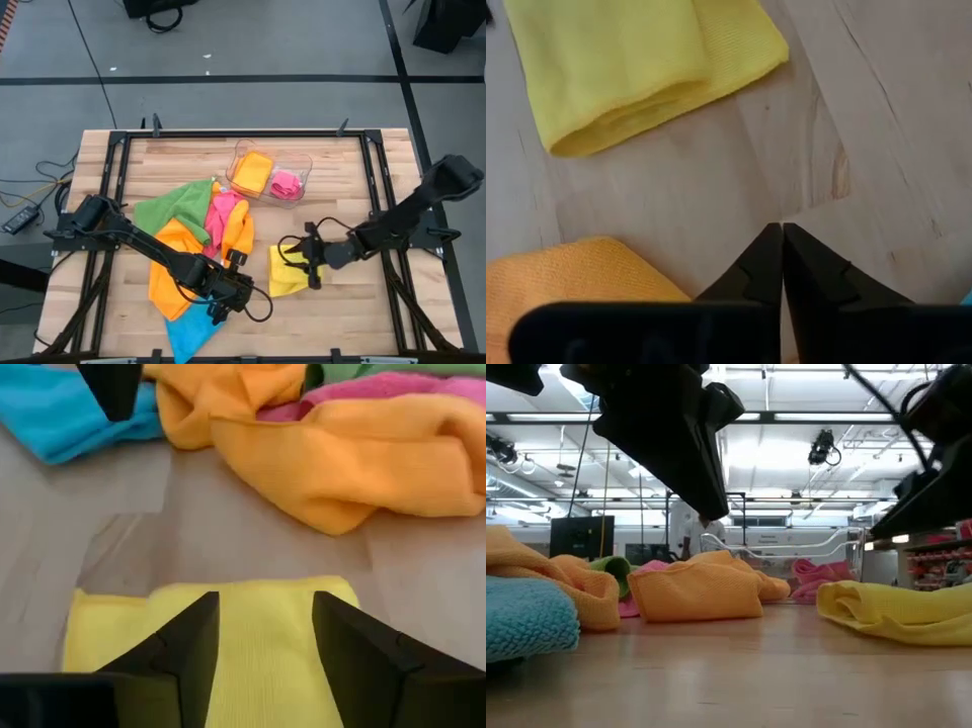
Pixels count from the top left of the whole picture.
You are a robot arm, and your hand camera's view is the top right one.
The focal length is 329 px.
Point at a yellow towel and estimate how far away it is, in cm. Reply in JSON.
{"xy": [639, 61], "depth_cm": 18.4}
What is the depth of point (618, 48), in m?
0.19
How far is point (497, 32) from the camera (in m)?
0.23
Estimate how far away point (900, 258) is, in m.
0.16
